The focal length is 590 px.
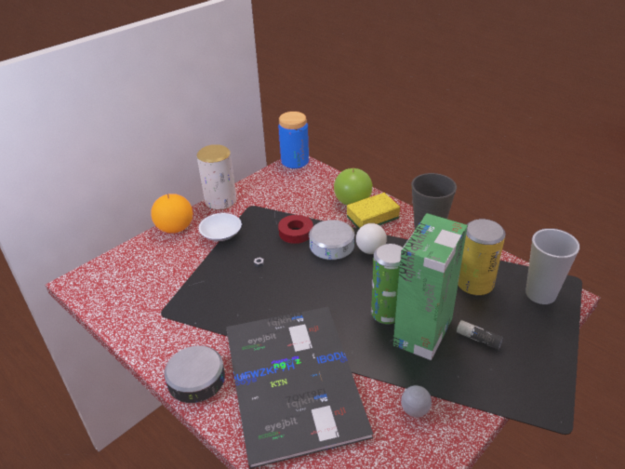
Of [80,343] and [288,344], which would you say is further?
[80,343]

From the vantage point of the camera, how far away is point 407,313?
869 millimetres

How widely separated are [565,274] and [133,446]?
1.189m

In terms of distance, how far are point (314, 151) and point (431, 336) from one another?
193.9 centimetres

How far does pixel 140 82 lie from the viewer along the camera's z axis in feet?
3.905

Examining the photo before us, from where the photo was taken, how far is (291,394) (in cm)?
85.2

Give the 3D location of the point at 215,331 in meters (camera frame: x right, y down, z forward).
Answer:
(-0.158, 0.158, 0.966)

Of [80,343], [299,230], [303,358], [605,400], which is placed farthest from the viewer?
[605,400]

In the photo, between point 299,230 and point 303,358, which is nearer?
point 303,358

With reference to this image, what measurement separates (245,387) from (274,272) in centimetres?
26.2

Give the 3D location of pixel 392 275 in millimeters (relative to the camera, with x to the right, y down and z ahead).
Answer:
(123, 63, 892)

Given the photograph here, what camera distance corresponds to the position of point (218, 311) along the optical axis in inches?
39.45

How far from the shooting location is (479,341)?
0.919 metres

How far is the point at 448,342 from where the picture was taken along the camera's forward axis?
0.928 meters

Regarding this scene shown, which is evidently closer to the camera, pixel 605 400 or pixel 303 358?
pixel 303 358

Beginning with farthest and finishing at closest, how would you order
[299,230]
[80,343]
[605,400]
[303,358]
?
[605,400] > [80,343] > [299,230] > [303,358]

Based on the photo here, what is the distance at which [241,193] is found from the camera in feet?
4.201

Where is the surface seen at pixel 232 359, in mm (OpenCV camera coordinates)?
(-123, 191, 907)

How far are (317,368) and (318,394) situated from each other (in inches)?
1.78

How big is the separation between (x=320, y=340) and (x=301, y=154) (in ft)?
1.732

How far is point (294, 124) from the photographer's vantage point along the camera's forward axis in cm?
127.7

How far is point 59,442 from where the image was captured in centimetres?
158.8

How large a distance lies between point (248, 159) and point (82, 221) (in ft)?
1.458
